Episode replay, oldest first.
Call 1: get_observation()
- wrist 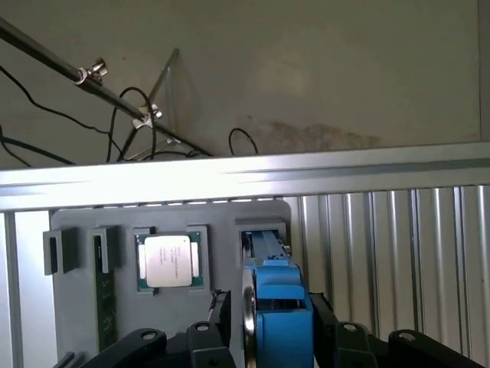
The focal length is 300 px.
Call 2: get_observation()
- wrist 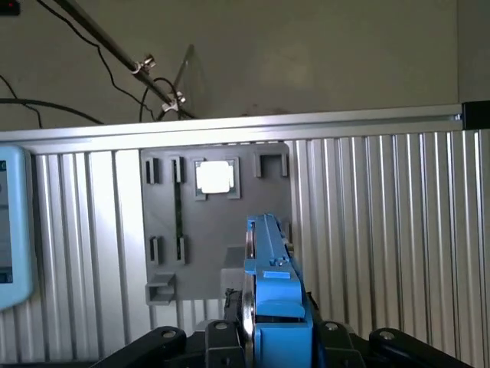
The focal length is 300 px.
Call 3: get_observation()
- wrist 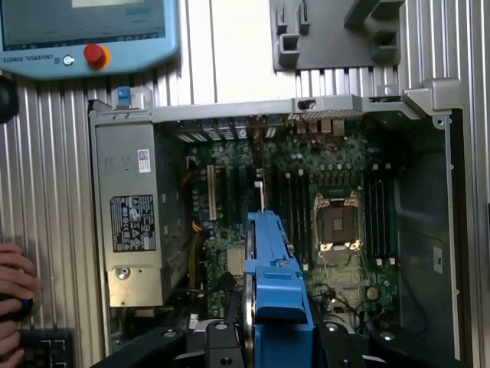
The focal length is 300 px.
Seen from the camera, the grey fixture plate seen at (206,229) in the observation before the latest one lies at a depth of 42 centimetres.
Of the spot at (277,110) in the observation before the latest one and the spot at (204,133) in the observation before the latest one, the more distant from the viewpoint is the spot at (277,110) in the observation before the latest one.
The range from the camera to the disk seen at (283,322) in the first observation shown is 10 centimetres.
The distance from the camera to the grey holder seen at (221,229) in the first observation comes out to 26 centimetres.
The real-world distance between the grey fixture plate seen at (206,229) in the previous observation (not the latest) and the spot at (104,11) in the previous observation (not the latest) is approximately 129 centimetres.
